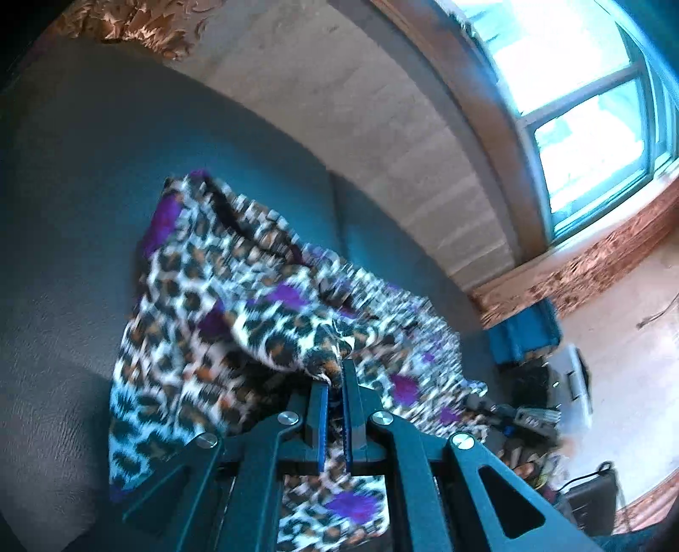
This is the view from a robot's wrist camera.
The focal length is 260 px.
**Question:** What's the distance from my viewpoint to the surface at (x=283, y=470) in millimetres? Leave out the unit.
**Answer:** 64

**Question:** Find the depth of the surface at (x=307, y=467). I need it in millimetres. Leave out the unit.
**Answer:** 64

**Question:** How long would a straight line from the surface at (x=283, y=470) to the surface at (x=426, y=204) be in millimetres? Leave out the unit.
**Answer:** 704

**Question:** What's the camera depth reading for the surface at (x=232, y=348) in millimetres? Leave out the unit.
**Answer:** 121

